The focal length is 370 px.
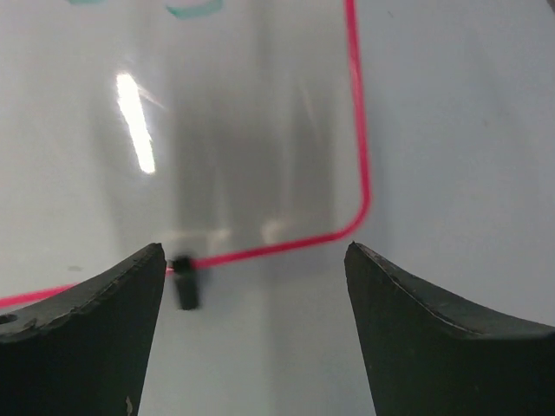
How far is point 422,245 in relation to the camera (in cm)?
25.2

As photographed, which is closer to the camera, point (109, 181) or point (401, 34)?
point (109, 181)

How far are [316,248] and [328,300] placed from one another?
0.04m

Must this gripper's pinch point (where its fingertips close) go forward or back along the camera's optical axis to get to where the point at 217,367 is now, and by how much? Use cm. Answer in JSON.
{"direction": "forward", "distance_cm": 6.3}

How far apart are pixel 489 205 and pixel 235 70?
0.740ft

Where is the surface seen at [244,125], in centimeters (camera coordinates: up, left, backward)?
(6.5, 2.6, -29.3)

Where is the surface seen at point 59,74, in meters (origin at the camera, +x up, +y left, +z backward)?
(0.114, 0.186, -0.307)

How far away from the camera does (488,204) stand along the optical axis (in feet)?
0.88

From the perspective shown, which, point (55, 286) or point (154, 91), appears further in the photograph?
point (154, 91)

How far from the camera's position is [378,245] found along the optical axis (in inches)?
9.88

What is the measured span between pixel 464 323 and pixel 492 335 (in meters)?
0.01

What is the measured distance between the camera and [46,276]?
218 mm

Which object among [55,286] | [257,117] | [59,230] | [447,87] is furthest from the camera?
[447,87]

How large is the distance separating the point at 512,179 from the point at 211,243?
220 millimetres

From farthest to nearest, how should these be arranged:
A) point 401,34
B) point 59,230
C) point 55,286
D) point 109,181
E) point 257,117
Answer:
1. point 401,34
2. point 257,117
3. point 109,181
4. point 59,230
5. point 55,286

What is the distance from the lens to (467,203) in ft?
0.88

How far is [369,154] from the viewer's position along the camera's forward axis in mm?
284

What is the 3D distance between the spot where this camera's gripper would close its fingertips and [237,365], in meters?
0.10

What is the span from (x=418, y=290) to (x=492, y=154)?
237mm

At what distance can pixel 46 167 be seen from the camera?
0.26 meters

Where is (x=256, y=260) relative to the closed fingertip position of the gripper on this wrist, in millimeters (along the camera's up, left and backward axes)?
(-17, 5, -95)

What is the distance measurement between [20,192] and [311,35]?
276mm

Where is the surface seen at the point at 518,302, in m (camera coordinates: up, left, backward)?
(-0.058, -0.146, -0.233)

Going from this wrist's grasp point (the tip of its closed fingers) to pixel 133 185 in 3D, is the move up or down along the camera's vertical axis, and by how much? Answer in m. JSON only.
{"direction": "up", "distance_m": 0.034}

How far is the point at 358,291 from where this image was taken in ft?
0.43

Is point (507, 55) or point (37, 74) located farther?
point (507, 55)

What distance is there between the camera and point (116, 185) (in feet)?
0.85
